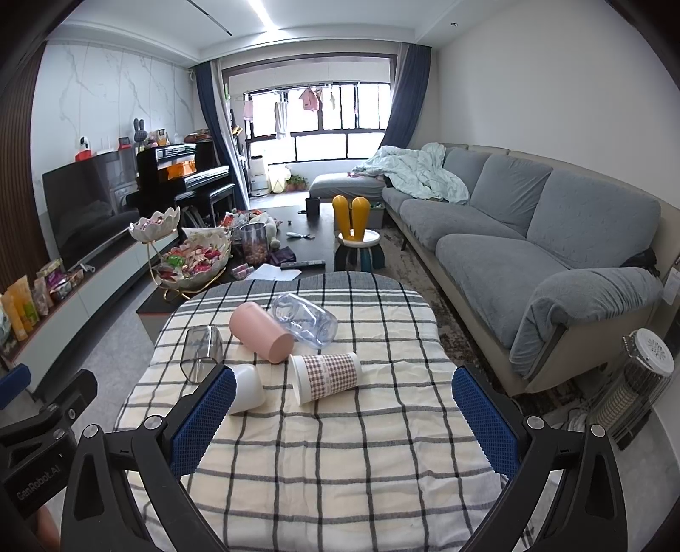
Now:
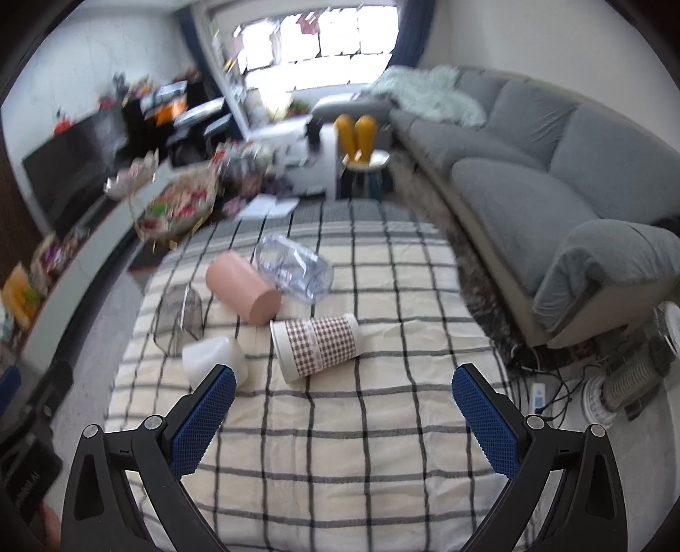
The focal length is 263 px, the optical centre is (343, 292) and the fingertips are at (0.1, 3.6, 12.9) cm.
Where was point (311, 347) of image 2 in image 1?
[322, 373]
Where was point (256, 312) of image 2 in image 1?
[274, 351]
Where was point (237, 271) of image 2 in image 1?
[257, 317]
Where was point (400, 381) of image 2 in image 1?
[392, 404]
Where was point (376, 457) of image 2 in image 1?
[375, 463]
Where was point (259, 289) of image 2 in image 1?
[277, 333]
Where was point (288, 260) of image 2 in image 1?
[299, 314]
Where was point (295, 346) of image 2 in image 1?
[310, 372]
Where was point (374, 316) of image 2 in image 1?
[369, 359]
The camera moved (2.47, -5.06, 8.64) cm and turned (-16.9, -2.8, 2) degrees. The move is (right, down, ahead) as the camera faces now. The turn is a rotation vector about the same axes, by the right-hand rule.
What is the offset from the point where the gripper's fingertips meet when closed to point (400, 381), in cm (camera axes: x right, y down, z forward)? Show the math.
Same point in image 1: (392, 404)
Lens distortion: too large to triangulate
Estimated depth ≈ 28.6 cm
Right of the camera ≈ 6.6 cm
Down from the camera ≈ 10.3 cm
Offset = (right, down, depth) − fingertips = (6.6, 10.3, 28.6) − (0.1, 3.6, 12.9) = (6.5, 6.7, 15.7) cm
Between the fingers? no
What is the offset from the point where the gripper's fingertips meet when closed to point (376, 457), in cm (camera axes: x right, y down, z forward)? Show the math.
Same point in image 1: (375, 463)
Lens distortion: large, but it mostly cancels out here
Without the rotation = (375, 463) rotated by (16.9, 2.8, -2) degrees = (387, 368)
Parallax in y = 368 − 457 = -89 px
Pixels from centre = 368 − 292 = 76 px
Depth = (focal length × move down − pixels from centre × move ahead) ÷ parallax = (263 × (-5.06) − 76 × 8.64) ÷ (-89) = (-1330.78 − 656.64) ÷ (-89) = -1987.42 ÷ (-89) = 22.3 cm
Right of the camera ≈ 3.3 cm
Down from the camera ≈ 16.5 cm
Offset = (right, down, depth) − fingertips = (3.3, 16.5, 22.3) − (0.1, 3.6, 12.9) = (3.2, 12.9, 9.4) cm
Between the fingers? no
